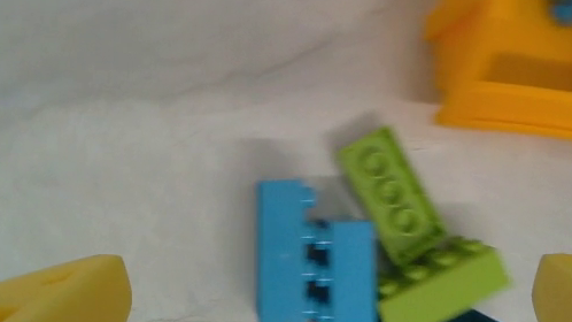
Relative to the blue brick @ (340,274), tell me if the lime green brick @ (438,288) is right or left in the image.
right

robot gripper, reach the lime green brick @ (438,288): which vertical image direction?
down

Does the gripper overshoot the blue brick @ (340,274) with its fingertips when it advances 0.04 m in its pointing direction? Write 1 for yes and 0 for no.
0

